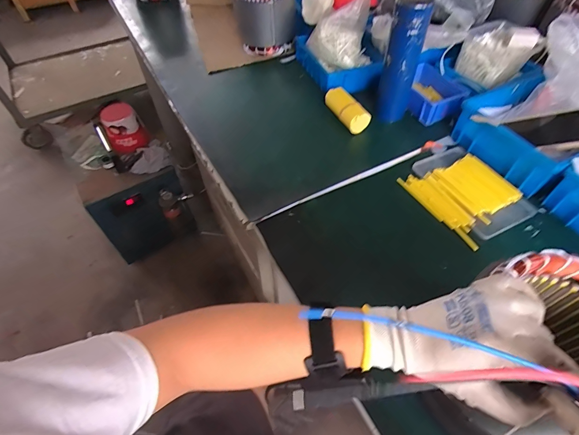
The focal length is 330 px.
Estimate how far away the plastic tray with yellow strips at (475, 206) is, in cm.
58.1
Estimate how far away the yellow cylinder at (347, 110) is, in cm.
69.1
